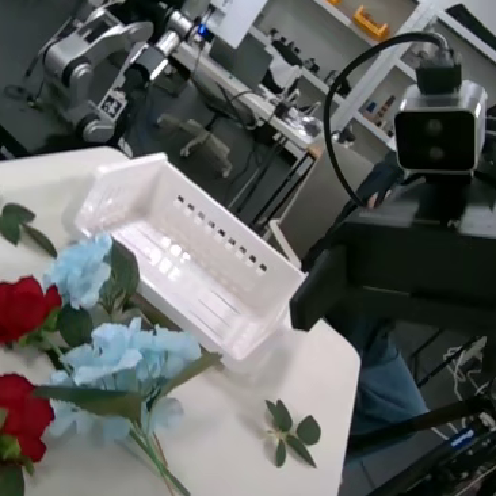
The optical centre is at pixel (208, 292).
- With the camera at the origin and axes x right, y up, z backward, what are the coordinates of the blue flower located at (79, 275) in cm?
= -15.3, 2.0, -63.2
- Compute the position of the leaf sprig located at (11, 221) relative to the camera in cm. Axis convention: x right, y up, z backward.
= -27.8, 10.1, -75.0
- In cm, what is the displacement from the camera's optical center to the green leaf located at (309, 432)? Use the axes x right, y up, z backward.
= 15.2, -21.2, -80.1
